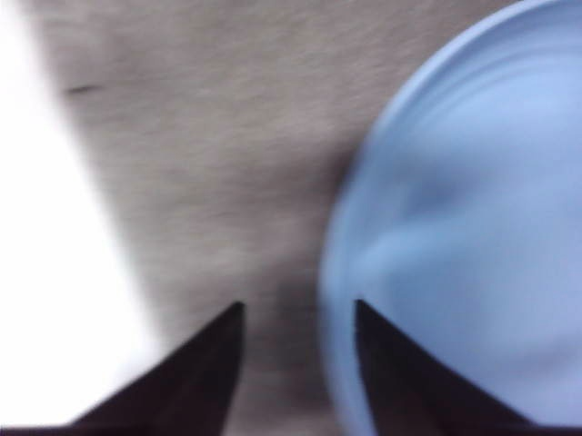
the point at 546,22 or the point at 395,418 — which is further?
the point at 546,22

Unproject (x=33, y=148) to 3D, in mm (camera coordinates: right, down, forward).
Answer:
(-80, -21, 124)

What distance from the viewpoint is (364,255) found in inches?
5.59

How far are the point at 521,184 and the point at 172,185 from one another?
4.75 inches

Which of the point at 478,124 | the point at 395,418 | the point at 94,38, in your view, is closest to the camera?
the point at 395,418

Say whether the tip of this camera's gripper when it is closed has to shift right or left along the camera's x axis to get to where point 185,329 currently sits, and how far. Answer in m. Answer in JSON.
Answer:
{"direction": "left", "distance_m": 0.039}

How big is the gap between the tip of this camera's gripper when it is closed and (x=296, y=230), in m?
0.031

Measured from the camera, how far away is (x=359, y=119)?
0.456ft

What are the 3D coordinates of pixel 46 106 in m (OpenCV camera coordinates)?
(-0.075, -0.033, 0.123)

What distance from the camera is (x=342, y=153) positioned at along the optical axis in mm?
140

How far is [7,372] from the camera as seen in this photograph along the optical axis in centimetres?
13.2

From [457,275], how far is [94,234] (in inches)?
4.84

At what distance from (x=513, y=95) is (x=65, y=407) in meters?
0.185

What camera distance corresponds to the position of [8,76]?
0.393 ft

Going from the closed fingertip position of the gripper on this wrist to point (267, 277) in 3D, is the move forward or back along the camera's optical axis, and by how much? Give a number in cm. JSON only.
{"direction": "forward", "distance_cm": 1.8}

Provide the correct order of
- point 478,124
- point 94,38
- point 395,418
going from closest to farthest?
point 395,418 < point 94,38 < point 478,124

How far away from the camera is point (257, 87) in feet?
0.433

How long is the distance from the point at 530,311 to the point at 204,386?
0.413 ft

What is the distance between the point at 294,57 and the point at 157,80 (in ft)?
0.142

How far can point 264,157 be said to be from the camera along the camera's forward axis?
5.34 inches

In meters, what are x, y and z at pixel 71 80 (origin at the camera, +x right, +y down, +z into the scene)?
(-0.068, -0.041, 0.123)

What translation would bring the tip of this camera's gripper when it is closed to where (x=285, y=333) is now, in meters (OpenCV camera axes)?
(-0.006, 0.012, 0.022)

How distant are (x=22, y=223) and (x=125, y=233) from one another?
1.19 inches

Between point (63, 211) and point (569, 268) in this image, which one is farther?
point (569, 268)

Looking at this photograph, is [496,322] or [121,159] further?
[496,322]

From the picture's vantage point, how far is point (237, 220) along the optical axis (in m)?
0.137

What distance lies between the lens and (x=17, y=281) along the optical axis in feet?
0.421
